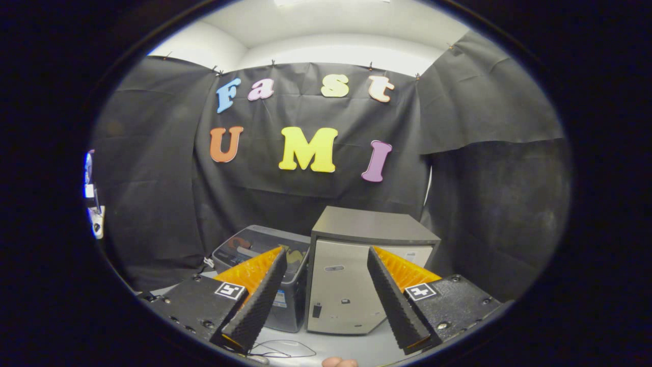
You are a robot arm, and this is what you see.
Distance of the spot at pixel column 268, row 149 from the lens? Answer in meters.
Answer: about 1.010 metres
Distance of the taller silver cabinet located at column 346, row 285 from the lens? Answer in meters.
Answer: about 0.445 metres
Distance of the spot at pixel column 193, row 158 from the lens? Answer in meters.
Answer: about 1.003 metres
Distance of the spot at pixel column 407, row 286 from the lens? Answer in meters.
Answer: about 0.075 metres
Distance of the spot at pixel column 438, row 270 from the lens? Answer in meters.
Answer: about 0.618 metres
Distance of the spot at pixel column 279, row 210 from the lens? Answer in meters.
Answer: about 1.061 metres
